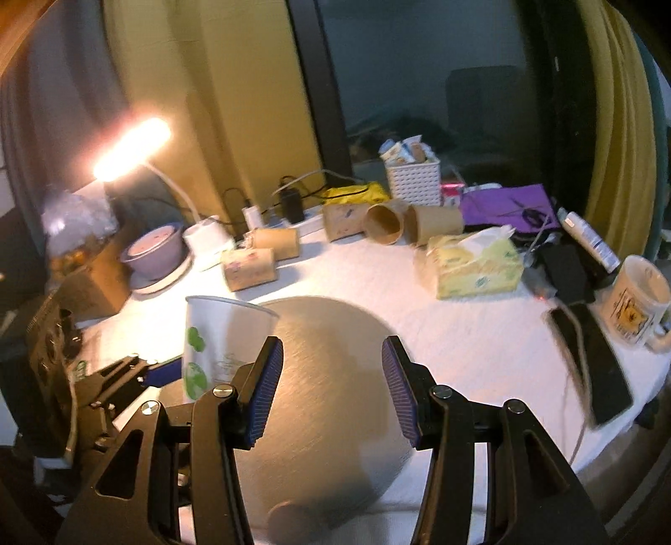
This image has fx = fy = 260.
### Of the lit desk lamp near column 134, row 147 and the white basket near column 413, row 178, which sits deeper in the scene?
white basket

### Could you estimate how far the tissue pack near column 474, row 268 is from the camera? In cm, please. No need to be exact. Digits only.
28

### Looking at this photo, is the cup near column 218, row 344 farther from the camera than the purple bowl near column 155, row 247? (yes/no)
no

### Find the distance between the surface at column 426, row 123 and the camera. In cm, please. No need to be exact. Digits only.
56

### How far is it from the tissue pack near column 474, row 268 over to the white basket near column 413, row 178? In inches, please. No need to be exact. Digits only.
9

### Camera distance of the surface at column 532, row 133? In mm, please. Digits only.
624

